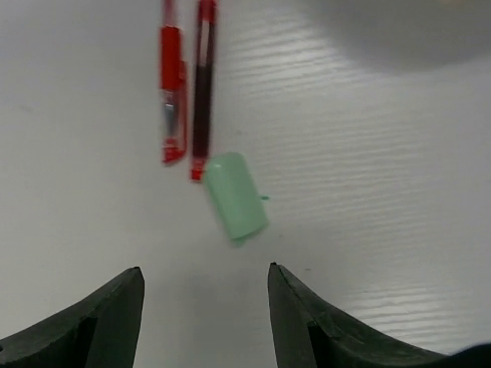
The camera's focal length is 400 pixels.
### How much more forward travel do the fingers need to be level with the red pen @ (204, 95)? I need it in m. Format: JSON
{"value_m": 0.094}

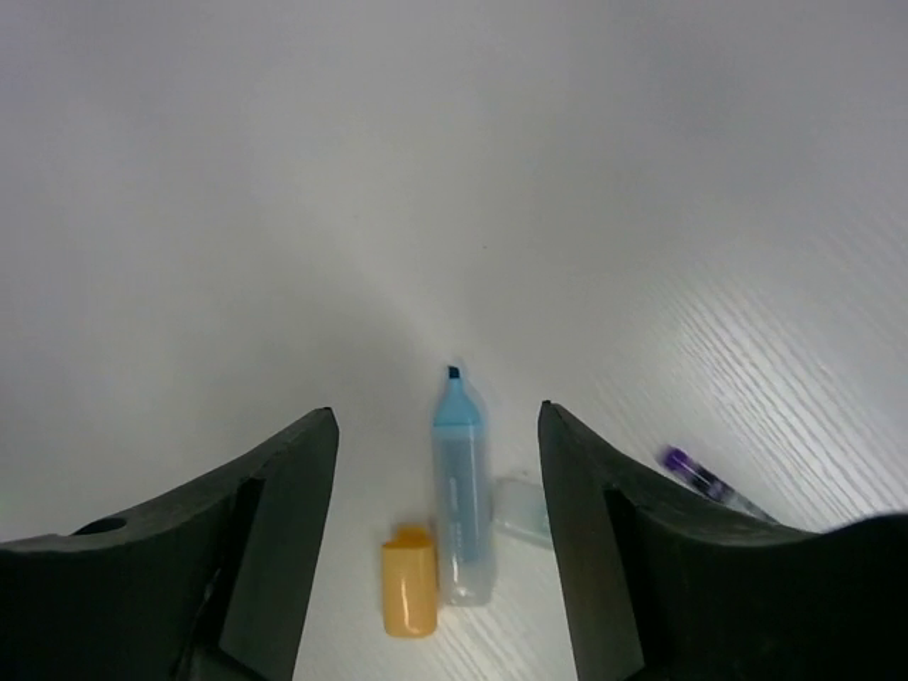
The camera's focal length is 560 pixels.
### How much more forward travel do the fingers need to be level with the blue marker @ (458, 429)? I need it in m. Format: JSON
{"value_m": 0.051}

